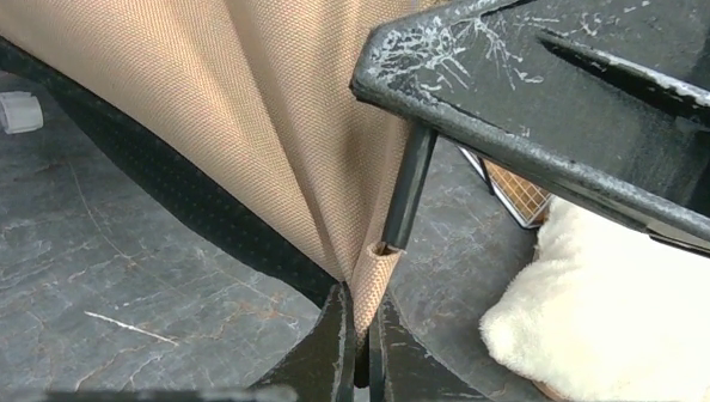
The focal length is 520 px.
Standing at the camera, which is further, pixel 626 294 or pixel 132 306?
pixel 626 294

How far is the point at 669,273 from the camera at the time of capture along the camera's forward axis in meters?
0.498

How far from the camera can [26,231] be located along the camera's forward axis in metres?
0.403

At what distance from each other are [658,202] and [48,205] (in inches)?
17.75

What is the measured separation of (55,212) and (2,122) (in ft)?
0.345

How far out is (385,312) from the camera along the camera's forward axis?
117 millimetres

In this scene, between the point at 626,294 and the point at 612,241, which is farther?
the point at 612,241

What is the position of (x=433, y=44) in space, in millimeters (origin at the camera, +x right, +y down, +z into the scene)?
(15, -30, 100)

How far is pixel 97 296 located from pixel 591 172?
38.0cm

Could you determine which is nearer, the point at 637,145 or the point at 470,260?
the point at 637,145

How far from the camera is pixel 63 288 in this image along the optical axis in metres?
0.379

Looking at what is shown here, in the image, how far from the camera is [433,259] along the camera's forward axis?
54.5 centimetres

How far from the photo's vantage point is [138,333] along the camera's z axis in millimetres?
375

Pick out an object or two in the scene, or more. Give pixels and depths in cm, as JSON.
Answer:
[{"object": "black pole", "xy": [409, 190], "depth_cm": 12.2}]

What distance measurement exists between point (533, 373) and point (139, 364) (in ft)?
1.014

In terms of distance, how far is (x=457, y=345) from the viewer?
47.3cm

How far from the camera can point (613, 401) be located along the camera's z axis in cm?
40.0

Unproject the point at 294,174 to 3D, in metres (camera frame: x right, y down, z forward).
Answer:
(-0.016, -0.007, 0.144)
